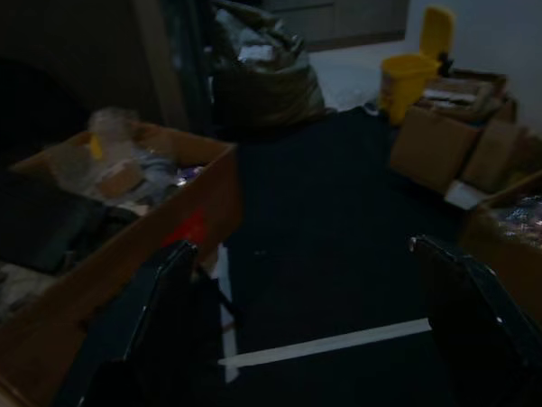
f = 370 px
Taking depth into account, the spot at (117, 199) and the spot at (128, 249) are 4.6 in apart.
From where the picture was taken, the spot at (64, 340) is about 18.3 in away.
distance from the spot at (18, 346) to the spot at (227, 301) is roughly 24.3 in
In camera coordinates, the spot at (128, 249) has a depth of 20.1 in.
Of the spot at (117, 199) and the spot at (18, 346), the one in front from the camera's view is the spot at (18, 346).
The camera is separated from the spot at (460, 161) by 45.7 in.
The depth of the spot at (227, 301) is 39.3 in.
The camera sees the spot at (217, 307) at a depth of 41.5 in.
